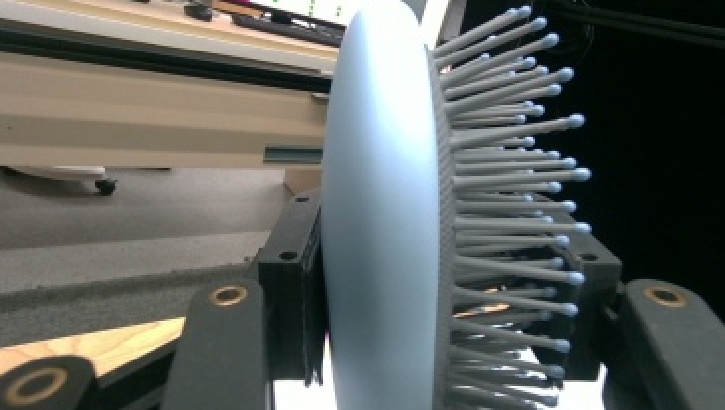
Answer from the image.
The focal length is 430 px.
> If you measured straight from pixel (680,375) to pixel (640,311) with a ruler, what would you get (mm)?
approximately 14mm
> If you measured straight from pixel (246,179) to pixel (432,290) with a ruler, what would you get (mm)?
approximately 2092mm
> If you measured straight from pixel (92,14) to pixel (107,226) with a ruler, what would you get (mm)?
approximately 754mm
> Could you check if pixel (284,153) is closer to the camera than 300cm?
yep
